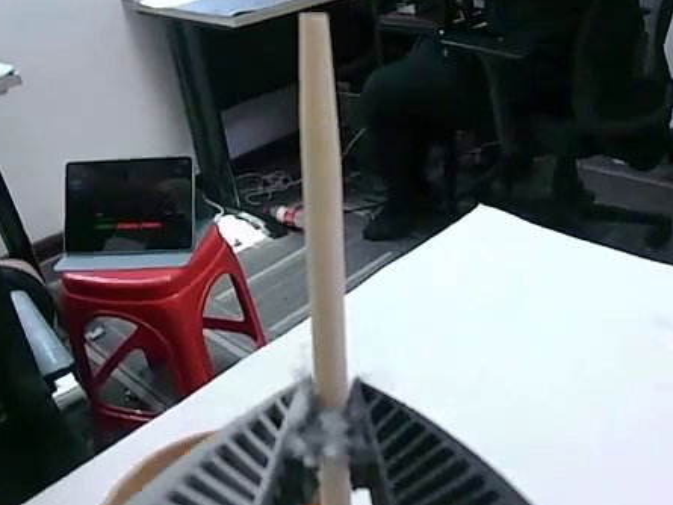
Give me the range from the camera to the spot at (105, 144). Measure in centimetres. Roughly is fine. Write numbers in words.
Two hundred four centimetres.

The spot at (274, 233) vs the spot at (392, 330): is the first one farther from the camera?
Yes.

Work out how far the spot at (46, 68) is from the camera's viewpoint. Measure in centimetres. Roughly is fine. Write numbers in words.
One hundred eighty-six centimetres.

Which has the larger depth value, the spot at (625, 283) or the spot at (162, 103)?
The spot at (162, 103).

Estimate how far from the lens the spot at (111, 192) is. Measure in centimetres. Roughly is fine. Write numbers in words.
One hundred fifteen centimetres.

